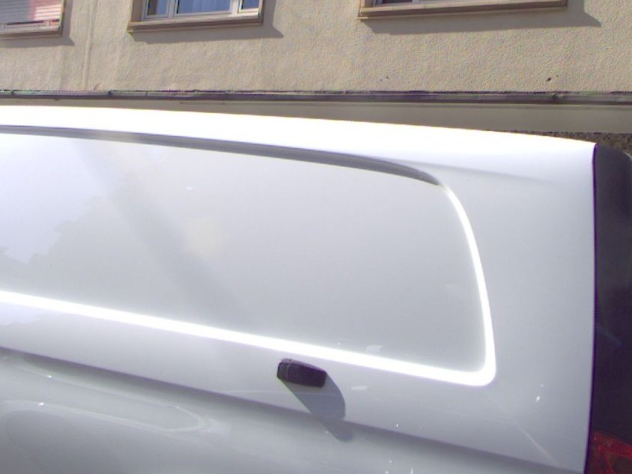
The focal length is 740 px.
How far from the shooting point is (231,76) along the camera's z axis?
31.3 ft

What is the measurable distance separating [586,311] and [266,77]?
8153 mm

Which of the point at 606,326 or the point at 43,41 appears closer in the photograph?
the point at 606,326

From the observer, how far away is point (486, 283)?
5.16ft

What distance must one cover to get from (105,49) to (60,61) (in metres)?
0.92

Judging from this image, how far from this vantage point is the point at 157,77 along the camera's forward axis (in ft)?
33.4

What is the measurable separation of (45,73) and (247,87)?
3.89 m

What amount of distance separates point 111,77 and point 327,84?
3583mm

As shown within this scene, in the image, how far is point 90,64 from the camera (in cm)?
1080

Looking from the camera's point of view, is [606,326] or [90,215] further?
[90,215]

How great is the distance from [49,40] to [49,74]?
1.75ft

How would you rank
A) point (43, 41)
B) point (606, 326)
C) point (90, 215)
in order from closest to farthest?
point (606, 326)
point (90, 215)
point (43, 41)

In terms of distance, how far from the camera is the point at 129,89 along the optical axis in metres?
10.4

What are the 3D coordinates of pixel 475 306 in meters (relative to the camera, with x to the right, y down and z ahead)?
(0.35, 0.15, 1.65)

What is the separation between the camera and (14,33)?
1165cm

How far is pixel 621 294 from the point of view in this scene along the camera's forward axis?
149 centimetres

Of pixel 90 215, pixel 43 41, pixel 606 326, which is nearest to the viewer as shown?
pixel 606 326

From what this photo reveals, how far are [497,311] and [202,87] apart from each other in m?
8.70

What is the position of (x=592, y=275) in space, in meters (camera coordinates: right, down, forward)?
(0.55, 0.07, 1.50)

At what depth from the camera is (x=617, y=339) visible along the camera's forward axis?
1.49 m

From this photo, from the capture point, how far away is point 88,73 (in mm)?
10796

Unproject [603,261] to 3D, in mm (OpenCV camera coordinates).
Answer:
(602, 50, 1578)
